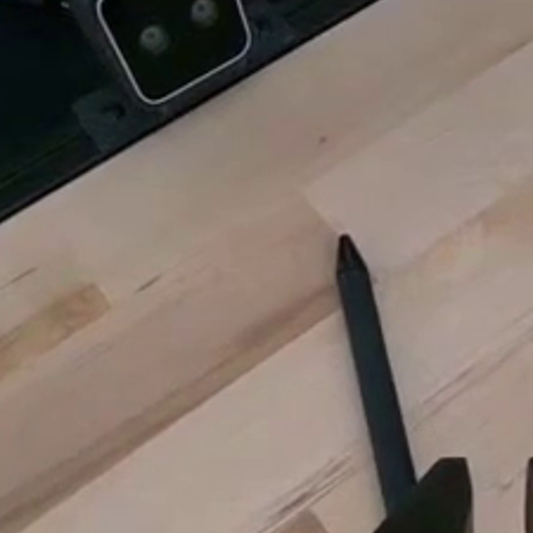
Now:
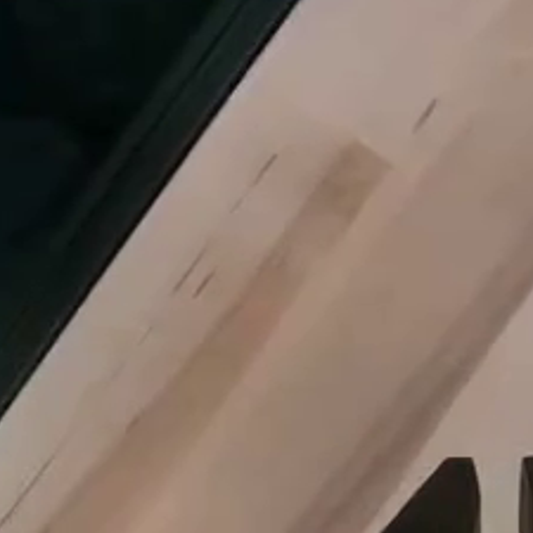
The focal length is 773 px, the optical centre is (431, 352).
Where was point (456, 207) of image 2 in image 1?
[140, 356]
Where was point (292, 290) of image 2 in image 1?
[5, 370]
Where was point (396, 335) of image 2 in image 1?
[62, 430]
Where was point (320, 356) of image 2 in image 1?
[4, 426]
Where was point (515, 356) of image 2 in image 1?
[132, 473]
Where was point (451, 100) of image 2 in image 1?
[170, 281]
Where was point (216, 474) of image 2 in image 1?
out of view
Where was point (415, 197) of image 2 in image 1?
[117, 338]
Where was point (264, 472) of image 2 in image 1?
out of view
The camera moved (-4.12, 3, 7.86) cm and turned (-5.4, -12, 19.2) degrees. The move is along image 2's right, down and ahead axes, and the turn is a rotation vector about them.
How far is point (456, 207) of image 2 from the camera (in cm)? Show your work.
Same point in image 1: (140, 356)
Lens distortion: small
With the camera's turn undone = (140, 356) rotated by (5.4, 12, -19.2) degrees = (316, 350)
Parallax in y = 350 − 207 = 143 px
Pixels from centre = 350 − 352 = -2 px
Depth = (focal length × move down − pixels from centre × move ahead) ÷ parallax = (773 × 3 − (-2) × 7.86) ÷ 143 = (2319 − (-15.72)) ÷ 143 = 2334.72 ÷ 143 = 16.3 cm
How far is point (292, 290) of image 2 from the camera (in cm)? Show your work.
Same point in image 1: (5, 370)
Lens distortion: small
With the camera's turn undone = (5, 370) rotated by (5.4, 12, -19.2) degrees = (210, 401)
Parallax in y = 401 − 290 = 111 px
Pixels from centre = 401 − 352 = 49 px
Depth = (focal length × move down − pixels from centre × move ahead) ÷ parallax = (773 × 3 − 49 × 7.86) ÷ 111 = (2319 − 385.14) ÷ 111 = 1933.86 ÷ 111 = 17.4 cm
